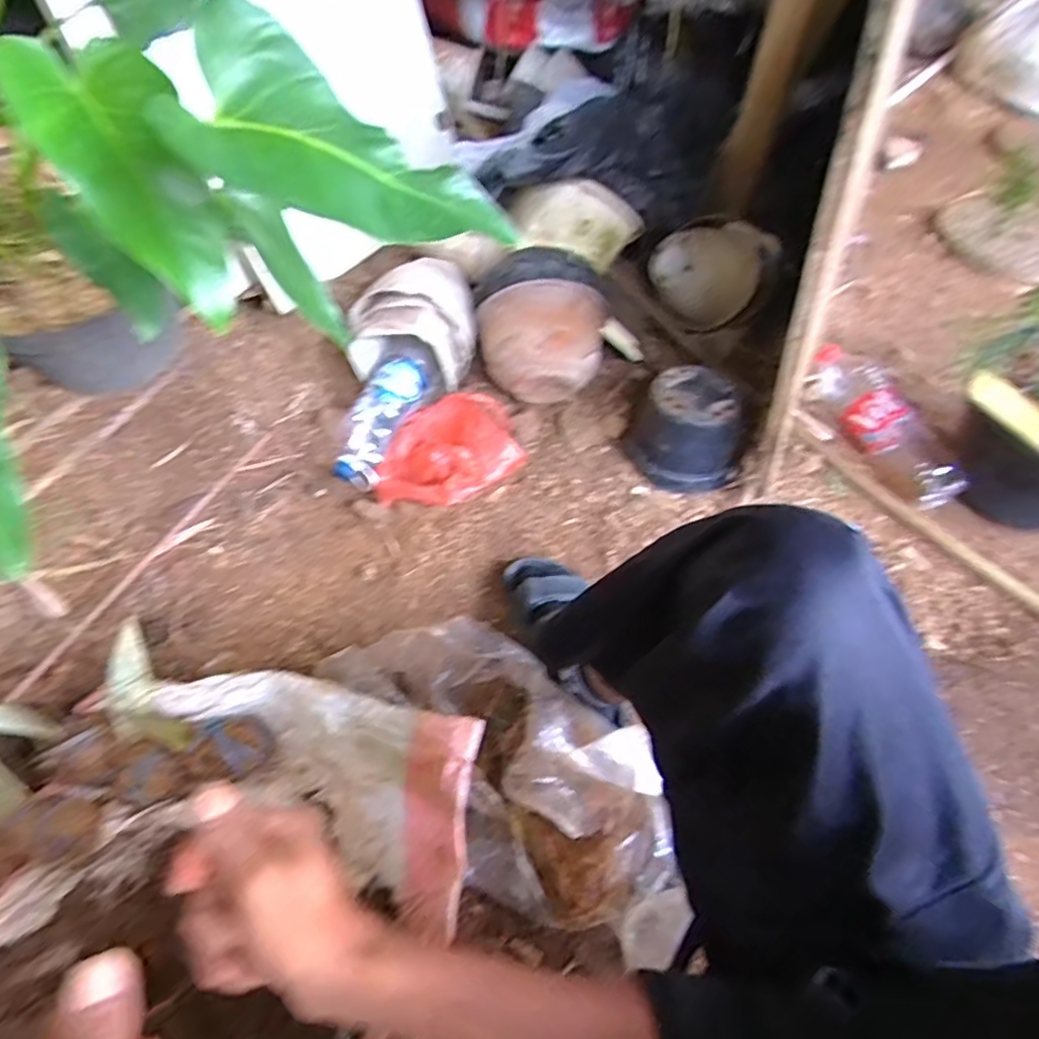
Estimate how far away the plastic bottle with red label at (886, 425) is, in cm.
101.1
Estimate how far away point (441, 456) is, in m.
0.96
